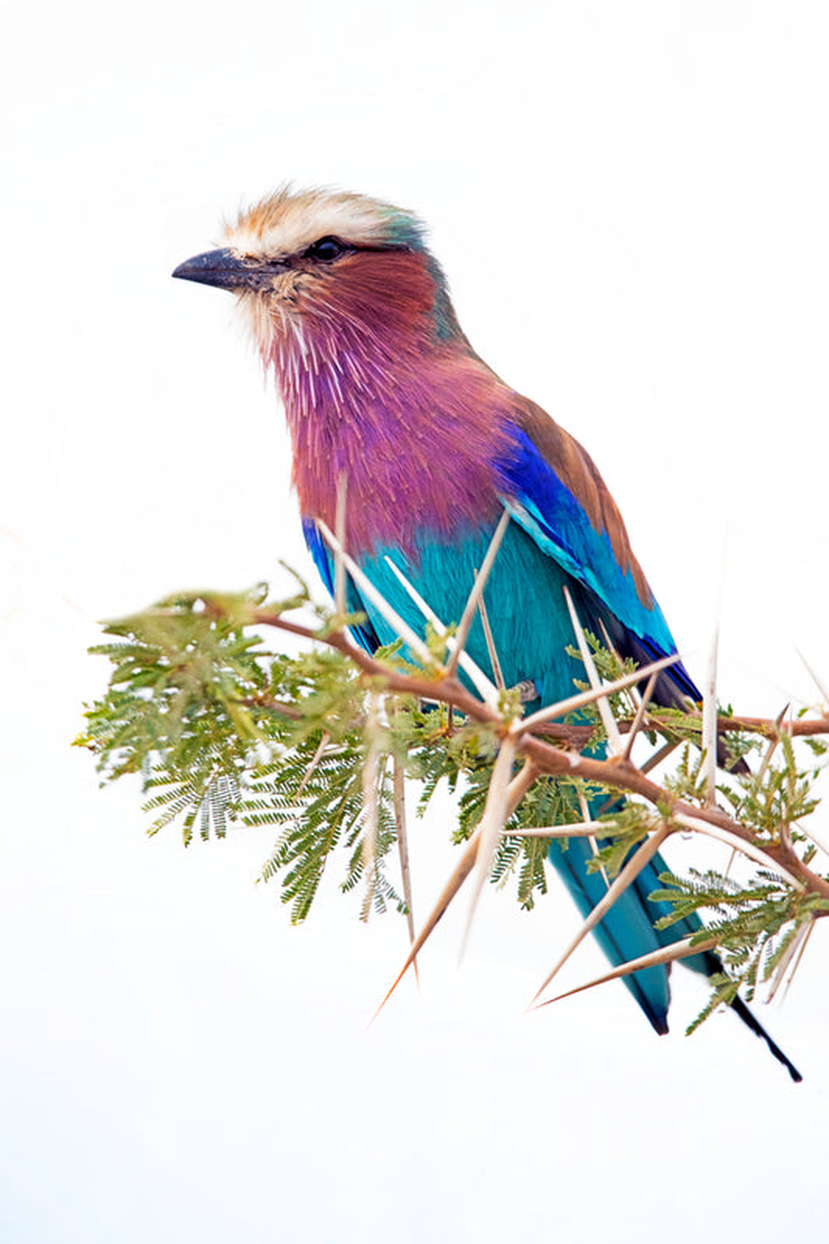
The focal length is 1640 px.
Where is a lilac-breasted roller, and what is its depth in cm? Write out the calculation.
Pixel: (447, 482)
Opposite edges: (279, 196), (795, 1073)
Apparent size = sqrt((795 - 279)**2 + (1073 - 196)**2) = 1018 px
True size ~ 31.0 cm
Distance = focal length * true size / apparent size = 1640 * 31.0 / 1018 = 49.9 cm
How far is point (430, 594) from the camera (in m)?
0.486
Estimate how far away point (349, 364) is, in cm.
50.7
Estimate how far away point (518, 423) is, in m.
0.499
